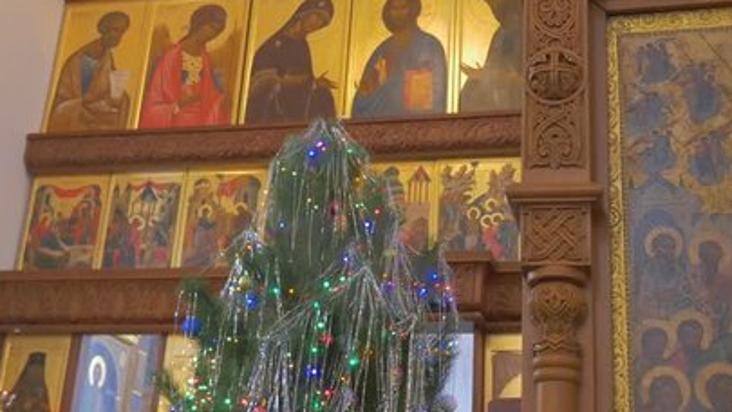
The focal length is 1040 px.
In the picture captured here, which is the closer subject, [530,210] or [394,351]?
[530,210]

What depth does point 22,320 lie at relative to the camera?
31.5 feet

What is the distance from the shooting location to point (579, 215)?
10.9ft

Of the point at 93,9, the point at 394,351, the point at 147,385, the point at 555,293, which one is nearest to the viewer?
the point at 555,293

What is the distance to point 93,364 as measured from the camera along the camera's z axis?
9445 millimetres

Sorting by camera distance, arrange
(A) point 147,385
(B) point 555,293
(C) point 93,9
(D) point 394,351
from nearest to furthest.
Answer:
(B) point 555,293
(D) point 394,351
(A) point 147,385
(C) point 93,9

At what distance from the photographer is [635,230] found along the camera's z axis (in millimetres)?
3438

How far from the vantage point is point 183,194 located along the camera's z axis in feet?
32.5

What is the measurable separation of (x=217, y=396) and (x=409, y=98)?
437cm

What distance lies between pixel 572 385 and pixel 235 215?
6.79m

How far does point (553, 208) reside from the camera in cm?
335

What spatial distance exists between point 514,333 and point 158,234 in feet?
11.5

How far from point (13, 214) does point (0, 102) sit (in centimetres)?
107

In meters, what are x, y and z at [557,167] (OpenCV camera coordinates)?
(0.63, -0.13, 3.40)

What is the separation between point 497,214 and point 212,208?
269 cm

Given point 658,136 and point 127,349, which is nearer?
point 658,136

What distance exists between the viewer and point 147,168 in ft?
33.2

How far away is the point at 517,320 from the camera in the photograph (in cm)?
845

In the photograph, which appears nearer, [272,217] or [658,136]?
[658,136]

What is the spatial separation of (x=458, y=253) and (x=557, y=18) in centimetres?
509

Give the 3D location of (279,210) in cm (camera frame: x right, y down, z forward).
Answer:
(-54, 3, 654)

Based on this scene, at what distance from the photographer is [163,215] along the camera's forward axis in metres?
9.88

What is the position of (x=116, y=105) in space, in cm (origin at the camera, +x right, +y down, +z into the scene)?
(-250, -101, 1057)
